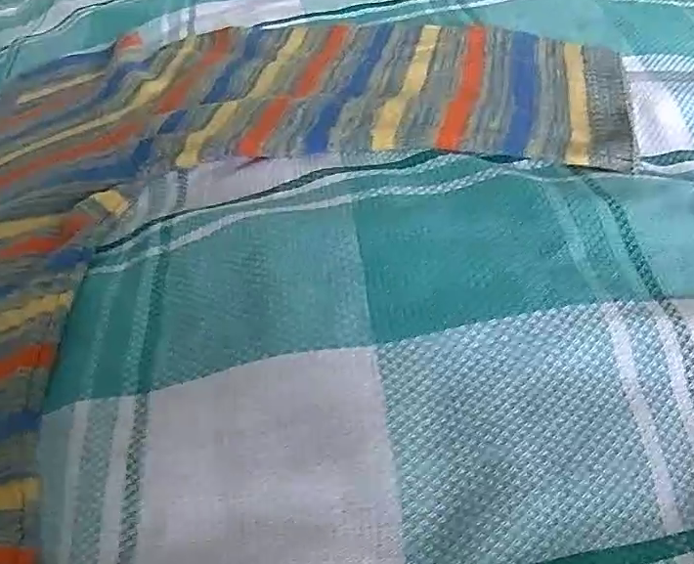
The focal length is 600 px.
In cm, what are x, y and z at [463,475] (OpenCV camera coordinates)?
(3.3, 5.1, 15.6)

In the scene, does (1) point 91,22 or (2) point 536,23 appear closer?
(2) point 536,23

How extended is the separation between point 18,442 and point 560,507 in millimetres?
178

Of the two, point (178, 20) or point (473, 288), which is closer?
point (473, 288)

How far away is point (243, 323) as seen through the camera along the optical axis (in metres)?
0.21

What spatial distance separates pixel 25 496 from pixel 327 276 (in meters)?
0.13

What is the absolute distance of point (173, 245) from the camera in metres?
0.24

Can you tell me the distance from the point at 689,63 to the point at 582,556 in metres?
0.29

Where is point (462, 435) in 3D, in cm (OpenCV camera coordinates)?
(3.3, 4.2, 16.5)

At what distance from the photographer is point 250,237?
237 mm

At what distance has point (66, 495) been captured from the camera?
16.7 centimetres

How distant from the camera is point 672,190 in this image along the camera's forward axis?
0.23m

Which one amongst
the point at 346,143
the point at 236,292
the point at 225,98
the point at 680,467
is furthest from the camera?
the point at 225,98

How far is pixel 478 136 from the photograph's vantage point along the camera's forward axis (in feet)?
0.85

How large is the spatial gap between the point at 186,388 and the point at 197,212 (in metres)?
0.10

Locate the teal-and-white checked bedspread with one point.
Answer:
[456,393]

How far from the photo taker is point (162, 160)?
0.29m

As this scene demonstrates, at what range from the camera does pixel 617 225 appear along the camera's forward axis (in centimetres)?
21.5
